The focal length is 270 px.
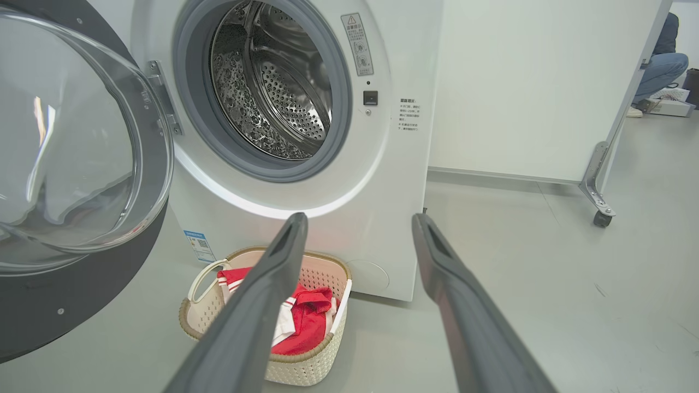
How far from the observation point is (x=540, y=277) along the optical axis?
59.4 cm

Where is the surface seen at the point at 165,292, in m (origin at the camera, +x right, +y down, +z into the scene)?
(-0.399, 0.219, 0.592)

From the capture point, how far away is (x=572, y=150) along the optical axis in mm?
792

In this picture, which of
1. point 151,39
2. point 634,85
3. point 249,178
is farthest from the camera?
point 634,85

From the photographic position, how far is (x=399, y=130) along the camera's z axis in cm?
35.1

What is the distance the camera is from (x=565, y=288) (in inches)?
22.19

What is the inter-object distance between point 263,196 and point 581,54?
85.6 cm

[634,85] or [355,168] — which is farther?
[634,85]

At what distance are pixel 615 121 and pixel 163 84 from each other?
1.077 m

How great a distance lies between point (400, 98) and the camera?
330 mm

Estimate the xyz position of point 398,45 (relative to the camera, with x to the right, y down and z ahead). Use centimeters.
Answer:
(5.9, -16.7, 30.0)

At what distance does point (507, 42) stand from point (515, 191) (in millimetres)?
472

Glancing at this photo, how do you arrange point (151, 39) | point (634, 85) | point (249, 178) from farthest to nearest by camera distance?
point (634, 85)
point (249, 178)
point (151, 39)

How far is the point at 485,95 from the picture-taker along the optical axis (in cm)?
78.2

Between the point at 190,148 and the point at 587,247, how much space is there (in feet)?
3.073

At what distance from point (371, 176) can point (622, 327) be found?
56.4 cm

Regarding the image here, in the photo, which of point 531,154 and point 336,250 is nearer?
point 336,250

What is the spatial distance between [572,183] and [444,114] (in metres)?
0.469

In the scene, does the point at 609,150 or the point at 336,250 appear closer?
the point at 336,250

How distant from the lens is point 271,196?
49.2 cm

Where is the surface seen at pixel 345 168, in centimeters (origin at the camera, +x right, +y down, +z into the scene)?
(0.0, -4.0, 42.0)

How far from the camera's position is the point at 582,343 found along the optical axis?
1.508ft

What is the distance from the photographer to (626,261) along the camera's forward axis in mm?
617
